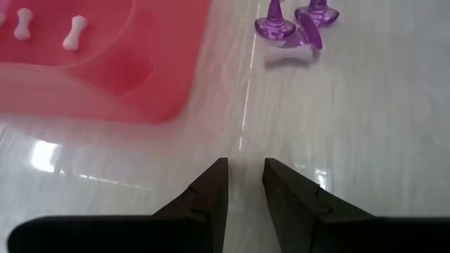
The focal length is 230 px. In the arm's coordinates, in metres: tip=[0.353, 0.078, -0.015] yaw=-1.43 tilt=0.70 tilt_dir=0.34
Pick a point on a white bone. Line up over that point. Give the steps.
White bone: pixel (71, 43)
Spot straight below the gripper: (248, 168)
Gap right in the image ≈ -0.097 m
Gap up in the image ≈ 0.070 m
Image right, in the arm's axes = (cos(yaw), sin(yaw)) = (cos(-1.43), sin(-1.43)) = (0.140, -0.990)
Image up, in the arm's axes = (-sin(yaw), cos(yaw)) = (0.990, 0.140)
Move = gap right × image right + gap up × image up = -0.097 × (0.140, -0.990) + 0.070 × (0.990, 0.140) = (0.056, 0.106) m
Target = tip + move = (0.353, 0.078) + (0.056, 0.106) = (0.409, 0.184) m
Distance to move = √(0.056² + 0.106²) = 0.120 m
Lined up before the move (within 0.02 m)? 0.120 ≥ 0.02, so no
